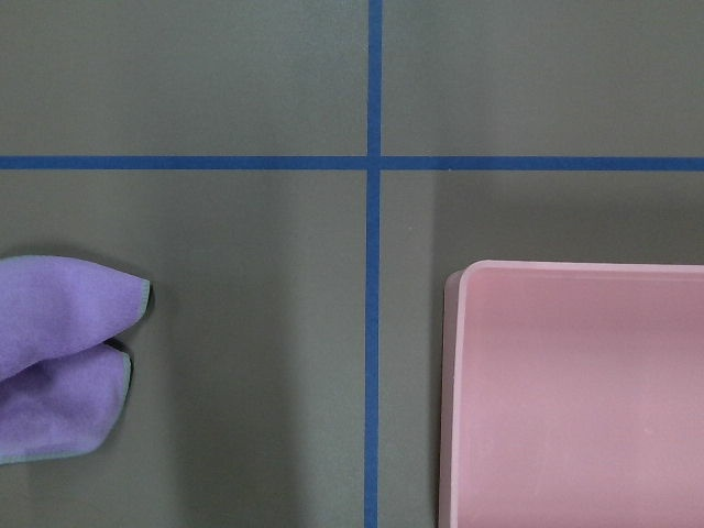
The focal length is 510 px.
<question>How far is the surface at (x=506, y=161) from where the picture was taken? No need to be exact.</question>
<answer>Approximately 0.38 metres</answer>
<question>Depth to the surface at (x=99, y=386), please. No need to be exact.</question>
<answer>Approximately 0.37 metres</answer>
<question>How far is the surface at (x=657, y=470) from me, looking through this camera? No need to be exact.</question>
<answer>Approximately 0.38 metres</answer>
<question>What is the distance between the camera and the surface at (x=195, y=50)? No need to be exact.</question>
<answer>Approximately 0.38 metres</answer>
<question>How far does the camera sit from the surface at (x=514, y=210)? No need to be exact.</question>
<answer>Approximately 0.38 metres</answer>
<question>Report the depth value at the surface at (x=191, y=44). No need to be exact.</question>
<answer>Approximately 0.38 metres</answer>
